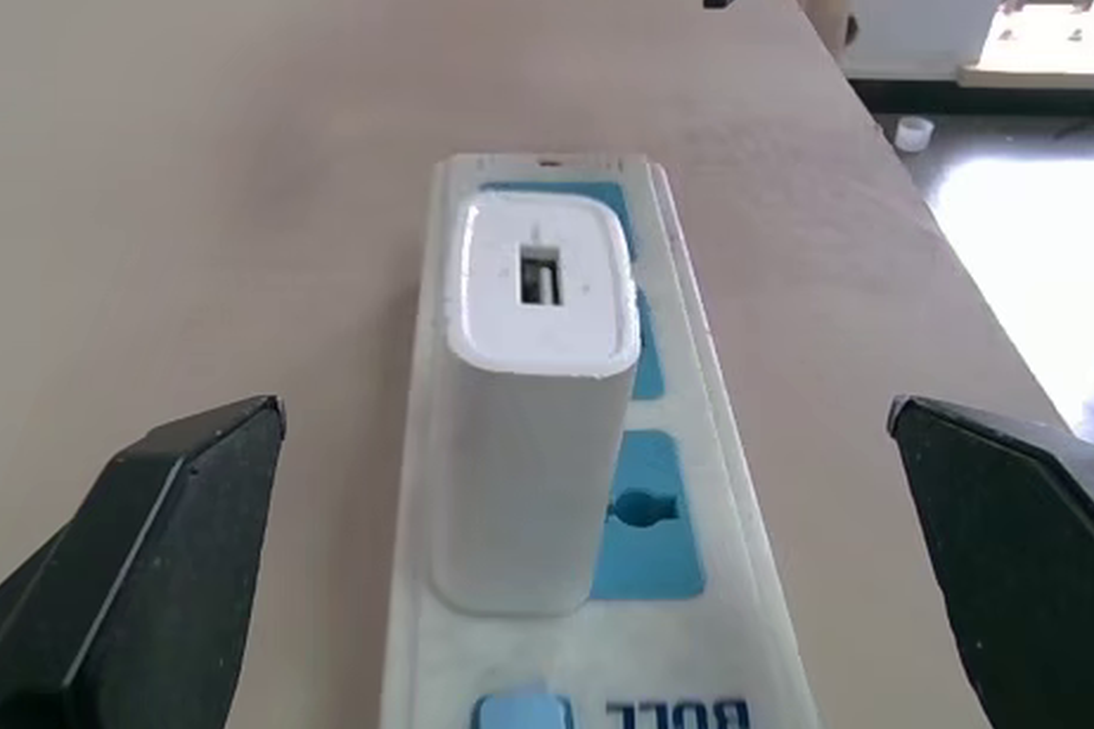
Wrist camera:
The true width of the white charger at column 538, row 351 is 2.2 centimeters.
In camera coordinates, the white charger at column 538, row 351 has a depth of 10.7 centimeters.
